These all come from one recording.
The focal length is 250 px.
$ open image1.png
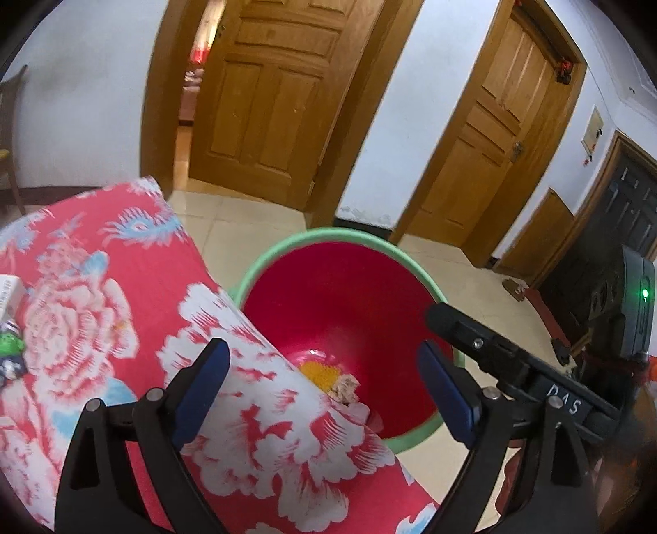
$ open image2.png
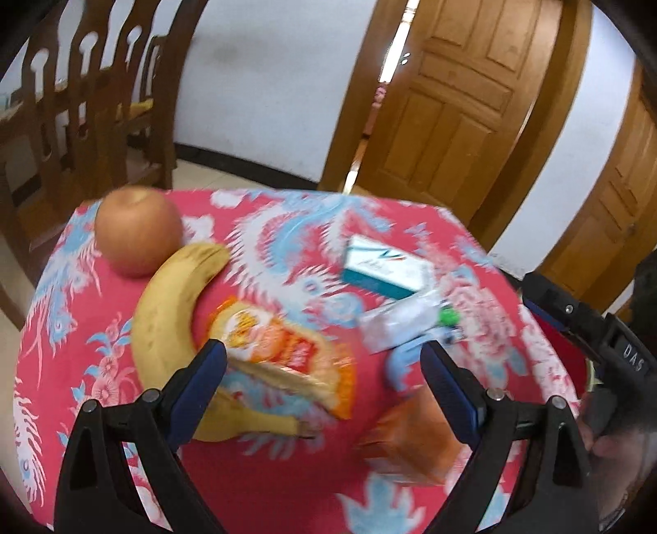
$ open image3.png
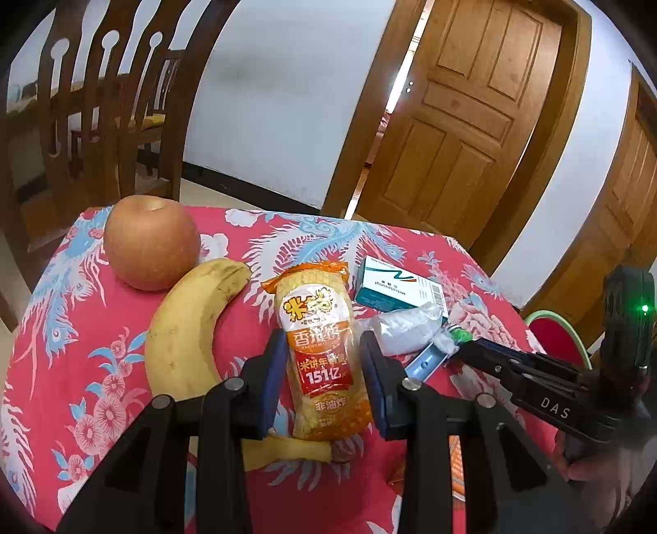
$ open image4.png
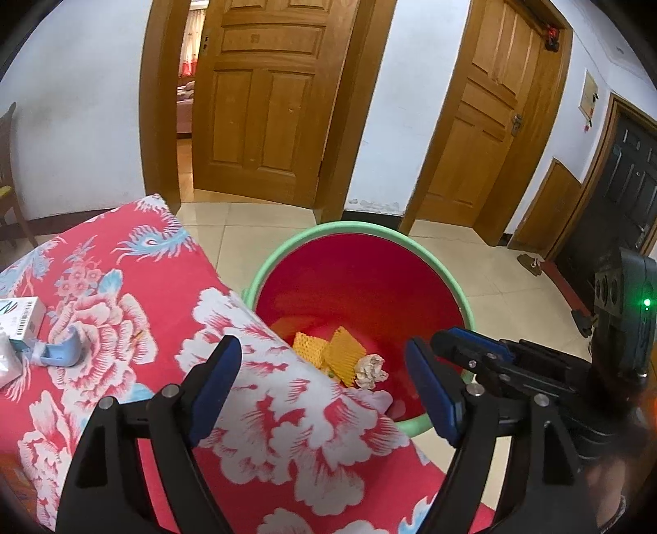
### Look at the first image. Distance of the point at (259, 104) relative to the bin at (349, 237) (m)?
1.19

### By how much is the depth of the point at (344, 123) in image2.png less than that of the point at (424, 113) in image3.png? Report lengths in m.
0.16

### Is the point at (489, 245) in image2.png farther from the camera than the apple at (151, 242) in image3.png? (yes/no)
yes

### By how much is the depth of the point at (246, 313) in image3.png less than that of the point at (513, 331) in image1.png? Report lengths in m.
1.15

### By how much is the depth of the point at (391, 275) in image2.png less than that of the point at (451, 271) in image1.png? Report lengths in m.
1.36

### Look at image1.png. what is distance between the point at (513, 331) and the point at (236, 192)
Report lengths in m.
2.01

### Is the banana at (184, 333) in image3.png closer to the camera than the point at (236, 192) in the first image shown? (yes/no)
yes

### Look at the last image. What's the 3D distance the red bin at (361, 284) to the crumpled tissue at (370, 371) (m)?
0.16

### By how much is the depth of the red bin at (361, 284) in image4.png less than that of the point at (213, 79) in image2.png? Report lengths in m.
0.62

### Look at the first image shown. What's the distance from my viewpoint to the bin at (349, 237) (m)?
0.31

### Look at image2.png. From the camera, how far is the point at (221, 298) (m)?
0.18

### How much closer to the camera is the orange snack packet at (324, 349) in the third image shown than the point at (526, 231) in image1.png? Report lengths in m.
1.42

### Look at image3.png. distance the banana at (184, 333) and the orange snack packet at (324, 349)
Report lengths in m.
0.07

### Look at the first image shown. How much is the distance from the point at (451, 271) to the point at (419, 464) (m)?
1.29

